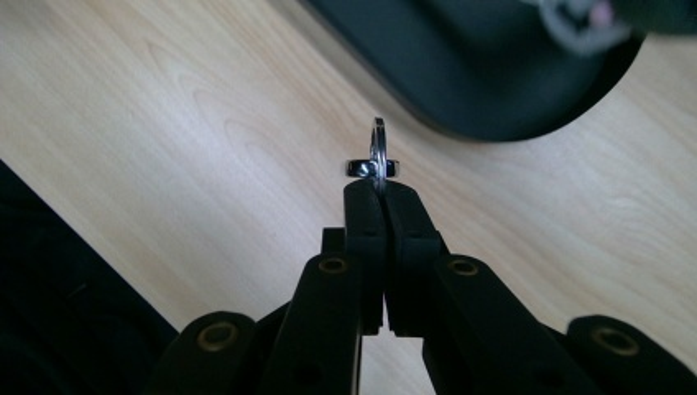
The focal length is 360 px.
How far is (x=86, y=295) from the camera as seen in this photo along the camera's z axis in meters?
0.32

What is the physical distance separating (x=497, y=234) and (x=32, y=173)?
1.109 ft

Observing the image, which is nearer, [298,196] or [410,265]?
[410,265]

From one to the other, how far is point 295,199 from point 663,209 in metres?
0.25

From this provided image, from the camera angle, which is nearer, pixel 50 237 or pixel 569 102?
pixel 569 102

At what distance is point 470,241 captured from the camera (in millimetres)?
245

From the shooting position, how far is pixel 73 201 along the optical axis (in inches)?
10.28

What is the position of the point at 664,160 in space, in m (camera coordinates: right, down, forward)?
(0.208, -0.024, 0.232)

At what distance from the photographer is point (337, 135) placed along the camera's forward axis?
0.24 m

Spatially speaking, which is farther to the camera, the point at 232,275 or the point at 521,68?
the point at 232,275

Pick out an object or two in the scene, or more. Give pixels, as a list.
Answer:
- small metal ring (378,148)

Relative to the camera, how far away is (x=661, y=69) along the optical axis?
0.745ft

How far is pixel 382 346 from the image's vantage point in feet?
0.84

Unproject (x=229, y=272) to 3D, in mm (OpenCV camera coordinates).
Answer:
(-86, 54, 258)

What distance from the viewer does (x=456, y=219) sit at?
0.24 m

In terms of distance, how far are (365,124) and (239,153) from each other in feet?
0.30

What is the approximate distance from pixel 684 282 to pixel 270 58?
0.32 metres

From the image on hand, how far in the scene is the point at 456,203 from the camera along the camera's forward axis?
0.797 feet
